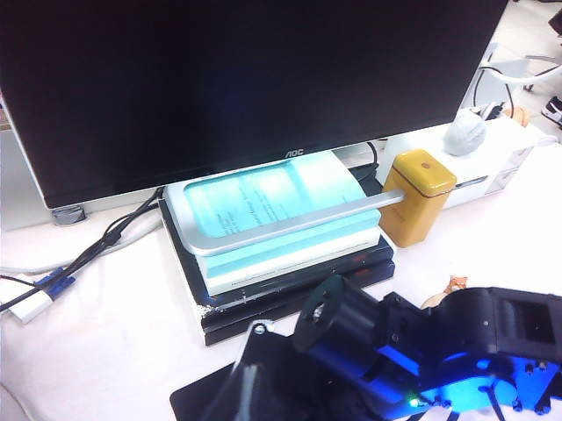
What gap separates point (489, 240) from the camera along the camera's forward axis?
26.91 inches

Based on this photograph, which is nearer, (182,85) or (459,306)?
(459,306)

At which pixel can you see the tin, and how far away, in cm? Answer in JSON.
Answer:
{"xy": [420, 194], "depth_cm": 57.4}

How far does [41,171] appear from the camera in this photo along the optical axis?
0.354 metres

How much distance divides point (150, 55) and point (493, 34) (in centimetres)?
40.7

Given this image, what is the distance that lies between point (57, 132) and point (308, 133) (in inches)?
10.08

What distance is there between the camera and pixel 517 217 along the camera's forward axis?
2.403 feet

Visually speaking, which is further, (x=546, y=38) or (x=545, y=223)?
(x=546, y=38)

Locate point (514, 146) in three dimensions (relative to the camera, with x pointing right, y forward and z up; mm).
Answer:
(380, 676, 109)

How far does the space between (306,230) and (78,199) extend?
0.267 meters

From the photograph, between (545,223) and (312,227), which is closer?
(312,227)

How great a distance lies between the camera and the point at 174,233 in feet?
1.816

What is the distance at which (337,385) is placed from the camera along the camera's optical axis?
0.321 m

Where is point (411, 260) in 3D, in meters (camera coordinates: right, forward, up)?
(0.195, 0.632, -0.078)

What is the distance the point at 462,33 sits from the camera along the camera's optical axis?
1.526 ft

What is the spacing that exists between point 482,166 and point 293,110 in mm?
398

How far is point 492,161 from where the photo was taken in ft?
2.210

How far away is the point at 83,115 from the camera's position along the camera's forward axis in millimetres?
334
